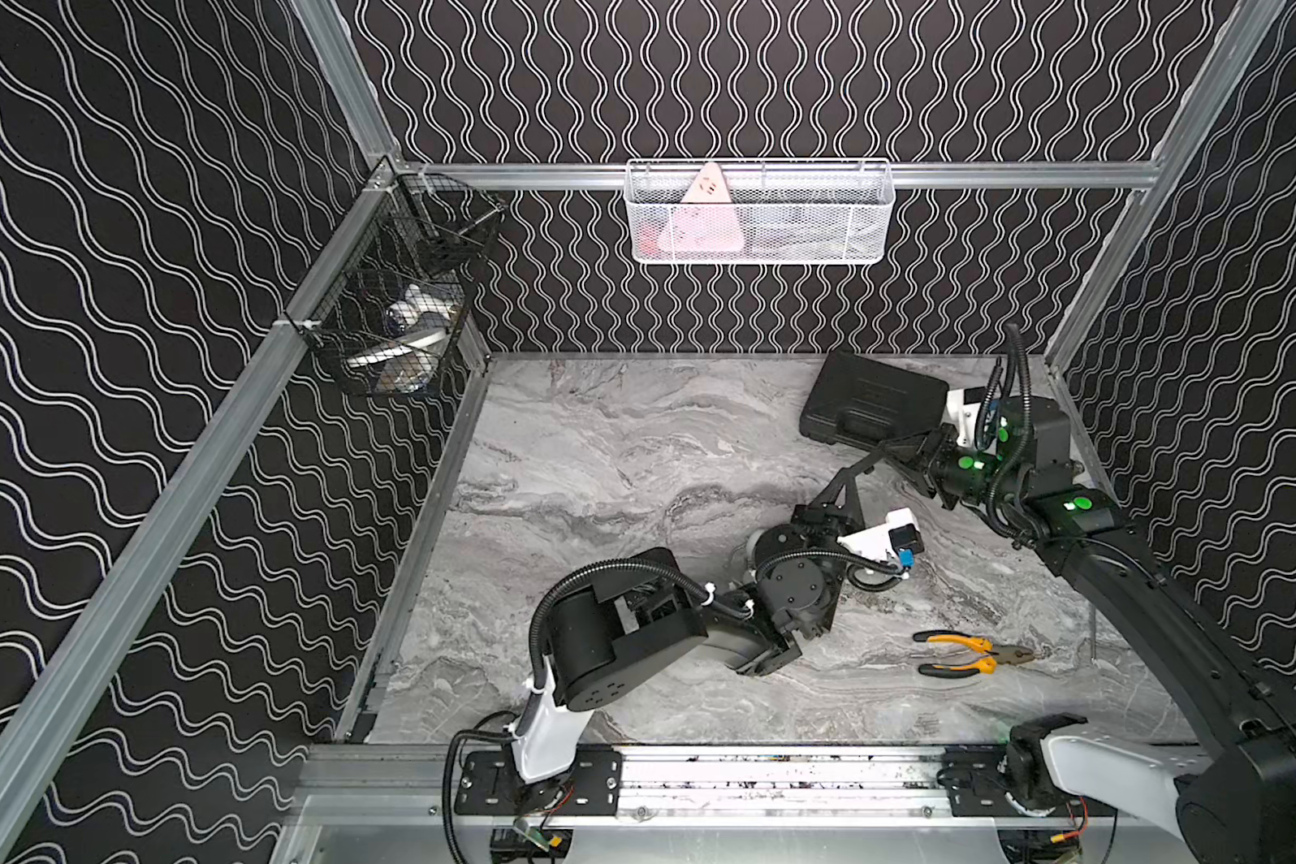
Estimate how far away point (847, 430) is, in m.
1.073
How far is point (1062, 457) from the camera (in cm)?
59.9
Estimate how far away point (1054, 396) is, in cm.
118.5
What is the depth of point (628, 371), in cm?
121.0
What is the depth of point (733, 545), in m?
0.964
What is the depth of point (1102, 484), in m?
1.109
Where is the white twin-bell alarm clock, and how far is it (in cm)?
(796, 589), 63.5 cm
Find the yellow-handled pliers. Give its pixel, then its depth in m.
(992, 653), 0.858 m
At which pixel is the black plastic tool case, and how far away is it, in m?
(854, 401), 1.090 m
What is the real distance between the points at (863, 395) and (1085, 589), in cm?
58.7
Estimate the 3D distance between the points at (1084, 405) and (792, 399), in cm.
57.3
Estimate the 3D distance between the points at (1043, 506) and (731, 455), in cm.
58.9
